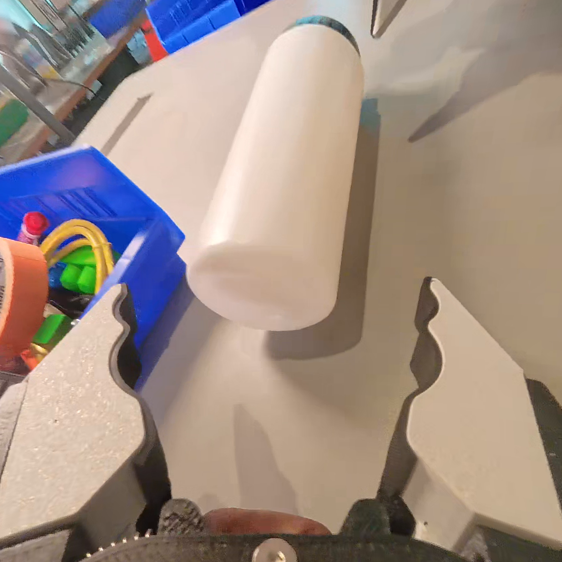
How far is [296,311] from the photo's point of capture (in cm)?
16.8

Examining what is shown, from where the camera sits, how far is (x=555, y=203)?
0.567ft

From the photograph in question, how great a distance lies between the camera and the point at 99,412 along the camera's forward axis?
2.92 inches

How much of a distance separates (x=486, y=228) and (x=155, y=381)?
20.6cm

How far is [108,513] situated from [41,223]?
0.336 m

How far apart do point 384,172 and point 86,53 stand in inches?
105.18

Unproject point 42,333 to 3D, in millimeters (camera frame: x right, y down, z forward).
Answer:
(-182, 41, 272)

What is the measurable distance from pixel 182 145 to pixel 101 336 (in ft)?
1.248

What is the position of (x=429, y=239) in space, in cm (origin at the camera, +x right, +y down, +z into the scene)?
(7.6, -2.0, 19.4)

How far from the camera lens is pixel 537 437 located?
0.229 ft

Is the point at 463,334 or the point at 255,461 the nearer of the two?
the point at 463,334

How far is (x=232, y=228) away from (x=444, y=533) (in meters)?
0.125

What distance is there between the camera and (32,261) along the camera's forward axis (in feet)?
0.947

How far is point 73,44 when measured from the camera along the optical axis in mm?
3941

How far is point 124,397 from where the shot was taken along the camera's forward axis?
3.06 inches

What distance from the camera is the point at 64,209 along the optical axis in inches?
11.87

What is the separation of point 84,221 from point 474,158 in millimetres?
273

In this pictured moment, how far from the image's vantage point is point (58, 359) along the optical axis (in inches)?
3.49

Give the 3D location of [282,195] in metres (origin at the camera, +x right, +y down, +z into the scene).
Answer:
(0.000, -0.036, 0.164)
